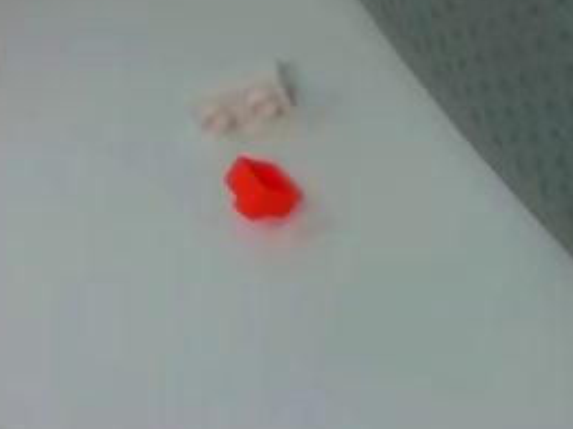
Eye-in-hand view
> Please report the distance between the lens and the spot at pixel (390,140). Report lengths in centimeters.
40.9 cm
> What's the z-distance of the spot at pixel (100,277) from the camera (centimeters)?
41.3 cm
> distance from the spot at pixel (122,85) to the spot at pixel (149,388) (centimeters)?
11.9 cm
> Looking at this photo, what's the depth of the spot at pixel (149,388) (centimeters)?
38.6 cm
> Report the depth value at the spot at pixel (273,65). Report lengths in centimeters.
42.7 cm
